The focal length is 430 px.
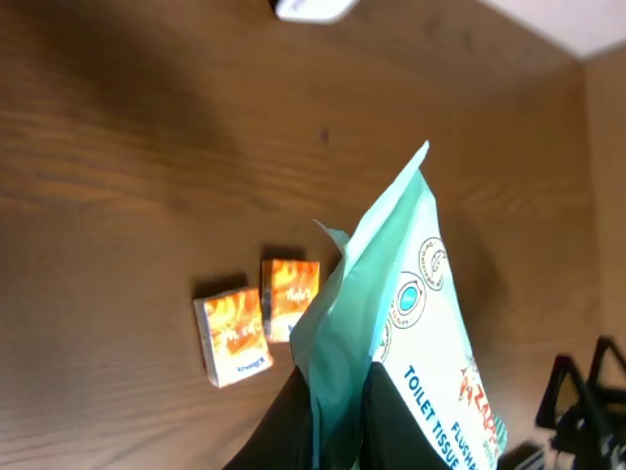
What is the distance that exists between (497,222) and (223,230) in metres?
0.468

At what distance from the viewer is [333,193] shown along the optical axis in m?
0.473

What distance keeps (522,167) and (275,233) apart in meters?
0.519

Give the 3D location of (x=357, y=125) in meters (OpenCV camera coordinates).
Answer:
(0.054, -0.129, 0.502)

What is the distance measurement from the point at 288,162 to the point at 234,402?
238 mm

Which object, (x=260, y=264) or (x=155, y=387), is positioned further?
(x=260, y=264)

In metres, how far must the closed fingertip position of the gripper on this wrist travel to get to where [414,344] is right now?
0.032

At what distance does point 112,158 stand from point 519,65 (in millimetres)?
714

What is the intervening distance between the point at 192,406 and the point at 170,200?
0.583 feet

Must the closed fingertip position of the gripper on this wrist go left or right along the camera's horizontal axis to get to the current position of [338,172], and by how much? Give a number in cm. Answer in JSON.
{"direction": "right", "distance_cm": 2.6}

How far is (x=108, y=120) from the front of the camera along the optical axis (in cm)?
34.2

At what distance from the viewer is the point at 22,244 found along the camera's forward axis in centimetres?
30.4

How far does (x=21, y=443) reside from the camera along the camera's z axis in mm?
297

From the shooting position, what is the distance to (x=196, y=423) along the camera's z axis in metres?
0.367

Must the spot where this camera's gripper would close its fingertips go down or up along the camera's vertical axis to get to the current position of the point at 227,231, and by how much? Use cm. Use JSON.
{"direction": "up", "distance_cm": 3.7}

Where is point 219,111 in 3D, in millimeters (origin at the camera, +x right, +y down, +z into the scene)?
(-87, -115, 398)

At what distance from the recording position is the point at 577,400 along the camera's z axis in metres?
0.405

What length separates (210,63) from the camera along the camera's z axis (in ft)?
1.300

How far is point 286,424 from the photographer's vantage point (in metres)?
0.066

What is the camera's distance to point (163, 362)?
13.99 inches

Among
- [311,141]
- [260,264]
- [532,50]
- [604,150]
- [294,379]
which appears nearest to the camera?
[294,379]

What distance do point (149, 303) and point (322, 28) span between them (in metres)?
0.349

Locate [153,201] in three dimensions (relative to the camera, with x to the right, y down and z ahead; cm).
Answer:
(-13.3, -2.8, 35.8)

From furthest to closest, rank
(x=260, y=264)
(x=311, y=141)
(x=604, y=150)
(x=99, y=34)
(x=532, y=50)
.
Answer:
(x=604, y=150)
(x=532, y=50)
(x=311, y=141)
(x=260, y=264)
(x=99, y=34)

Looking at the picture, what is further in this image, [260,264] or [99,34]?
[260,264]

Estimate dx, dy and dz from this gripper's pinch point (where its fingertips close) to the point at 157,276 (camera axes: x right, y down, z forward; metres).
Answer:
(-0.132, 0.000, 0.262)
